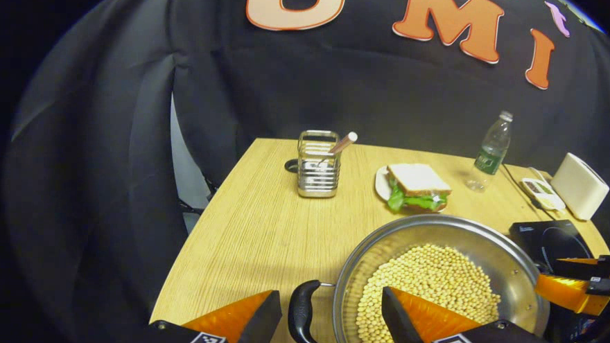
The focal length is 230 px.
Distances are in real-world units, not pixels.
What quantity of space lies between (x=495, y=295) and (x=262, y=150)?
532mm

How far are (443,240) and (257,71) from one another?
67.9 cm

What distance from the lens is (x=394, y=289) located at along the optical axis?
126 millimetres

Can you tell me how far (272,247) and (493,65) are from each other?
2.736 ft

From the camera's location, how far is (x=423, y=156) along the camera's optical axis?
0.526 meters

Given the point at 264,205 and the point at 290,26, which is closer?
the point at 264,205

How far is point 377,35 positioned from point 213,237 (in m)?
0.653

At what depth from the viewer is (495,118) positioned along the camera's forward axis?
528mm

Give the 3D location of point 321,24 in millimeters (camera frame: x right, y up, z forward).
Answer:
(30, 468, 490)

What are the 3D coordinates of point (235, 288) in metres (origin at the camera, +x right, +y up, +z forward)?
(-0.082, -0.143, 0.205)

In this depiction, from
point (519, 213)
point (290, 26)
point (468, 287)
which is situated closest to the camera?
point (468, 287)

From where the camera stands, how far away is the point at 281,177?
405 millimetres

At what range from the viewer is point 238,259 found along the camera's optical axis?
243 mm

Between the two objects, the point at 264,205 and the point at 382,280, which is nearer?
the point at 382,280

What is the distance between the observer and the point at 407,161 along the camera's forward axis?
49.3 cm

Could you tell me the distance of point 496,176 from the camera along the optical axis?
18.37 inches

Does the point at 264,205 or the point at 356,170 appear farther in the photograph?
the point at 356,170

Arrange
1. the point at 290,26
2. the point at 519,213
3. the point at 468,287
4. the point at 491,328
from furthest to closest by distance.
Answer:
1. the point at 290,26
2. the point at 519,213
3. the point at 468,287
4. the point at 491,328

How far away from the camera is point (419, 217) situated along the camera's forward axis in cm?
23.6

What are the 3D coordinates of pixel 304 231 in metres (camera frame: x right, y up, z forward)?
(-0.002, -0.093, 0.291)

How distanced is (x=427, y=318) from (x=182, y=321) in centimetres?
23.0

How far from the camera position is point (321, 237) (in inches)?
11.14

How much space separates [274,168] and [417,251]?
307mm
